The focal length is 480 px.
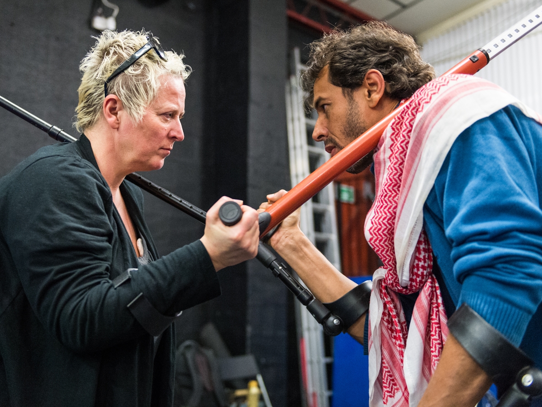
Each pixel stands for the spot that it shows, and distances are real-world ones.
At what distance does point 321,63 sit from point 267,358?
2.71 meters

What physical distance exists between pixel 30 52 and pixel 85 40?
0.41 m

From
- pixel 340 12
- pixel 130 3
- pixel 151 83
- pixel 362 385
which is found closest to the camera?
pixel 151 83

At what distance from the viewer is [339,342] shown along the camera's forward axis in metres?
3.37

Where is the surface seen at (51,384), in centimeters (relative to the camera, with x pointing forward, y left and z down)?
(94, 43, 36)

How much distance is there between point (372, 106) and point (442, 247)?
0.66 meters

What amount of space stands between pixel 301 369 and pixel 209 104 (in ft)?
7.86

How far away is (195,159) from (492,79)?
11.3 ft

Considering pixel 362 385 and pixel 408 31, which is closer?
pixel 362 385

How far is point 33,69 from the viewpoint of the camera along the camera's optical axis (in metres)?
3.13

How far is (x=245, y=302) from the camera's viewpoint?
361 centimetres

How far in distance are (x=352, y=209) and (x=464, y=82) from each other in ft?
14.7

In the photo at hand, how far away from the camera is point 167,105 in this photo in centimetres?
133

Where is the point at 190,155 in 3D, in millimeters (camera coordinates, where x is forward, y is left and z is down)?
(3952, 666, -396)

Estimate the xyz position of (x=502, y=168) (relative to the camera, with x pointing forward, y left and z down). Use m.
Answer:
(0.77, -0.37, -0.06)

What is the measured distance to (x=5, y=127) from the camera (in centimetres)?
293

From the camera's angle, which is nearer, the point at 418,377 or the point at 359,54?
the point at 418,377

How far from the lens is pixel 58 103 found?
3211 mm

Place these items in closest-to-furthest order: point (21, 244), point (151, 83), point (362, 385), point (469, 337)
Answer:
point (469, 337), point (21, 244), point (151, 83), point (362, 385)

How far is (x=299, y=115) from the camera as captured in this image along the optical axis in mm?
4450

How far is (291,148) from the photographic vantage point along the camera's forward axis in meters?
4.36

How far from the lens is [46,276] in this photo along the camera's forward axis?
2.94 feet

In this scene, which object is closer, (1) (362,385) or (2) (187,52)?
(1) (362,385)
